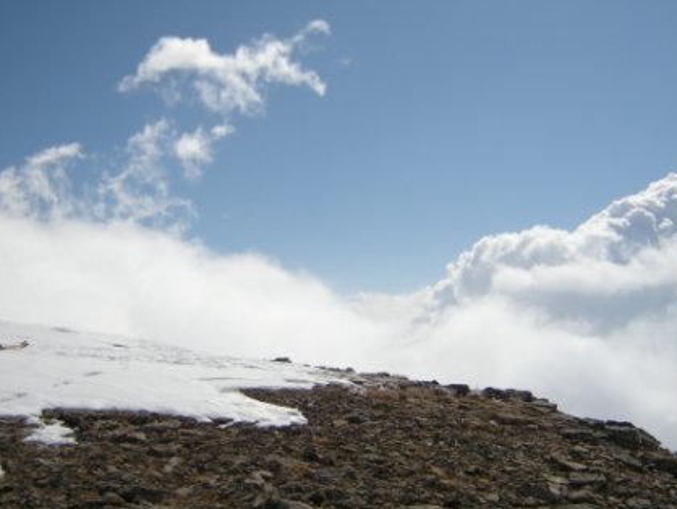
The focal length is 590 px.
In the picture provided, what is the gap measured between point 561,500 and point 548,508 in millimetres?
541

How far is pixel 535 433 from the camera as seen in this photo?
13.9 m

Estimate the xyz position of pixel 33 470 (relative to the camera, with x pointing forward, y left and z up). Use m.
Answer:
(8.30, 4.43, -3.16)

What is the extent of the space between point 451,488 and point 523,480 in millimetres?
1668

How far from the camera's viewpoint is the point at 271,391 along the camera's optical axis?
15773 millimetres

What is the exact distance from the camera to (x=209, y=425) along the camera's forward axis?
11668 millimetres

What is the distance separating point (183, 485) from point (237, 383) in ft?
24.7

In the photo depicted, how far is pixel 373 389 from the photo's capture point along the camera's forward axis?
58.6ft

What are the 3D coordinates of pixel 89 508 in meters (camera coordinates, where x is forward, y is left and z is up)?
(7.48, 3.21, -3.28)

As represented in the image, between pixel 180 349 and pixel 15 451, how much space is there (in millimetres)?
14538

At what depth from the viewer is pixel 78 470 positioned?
853 centimetres

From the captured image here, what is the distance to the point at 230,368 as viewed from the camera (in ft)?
63.5

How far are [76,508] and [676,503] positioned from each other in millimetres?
9318

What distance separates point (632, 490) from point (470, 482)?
2.96 m

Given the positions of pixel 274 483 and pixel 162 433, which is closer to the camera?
pixel 274 483

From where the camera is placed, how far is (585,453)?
12784mm

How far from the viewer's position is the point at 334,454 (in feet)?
34.5

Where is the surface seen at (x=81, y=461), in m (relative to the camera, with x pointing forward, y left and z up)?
(8.96, 4.00, -3.23)

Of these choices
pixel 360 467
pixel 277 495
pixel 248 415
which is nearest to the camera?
pixel 277 495

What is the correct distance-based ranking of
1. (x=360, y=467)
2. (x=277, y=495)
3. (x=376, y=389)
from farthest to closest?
(x=376, y=389), (x=360, y=467), (x=277, y=495)

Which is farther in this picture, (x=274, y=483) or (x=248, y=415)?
(x=248, y=415)

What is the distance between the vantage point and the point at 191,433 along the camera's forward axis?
35.8ft

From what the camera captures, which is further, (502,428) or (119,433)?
(502,428)
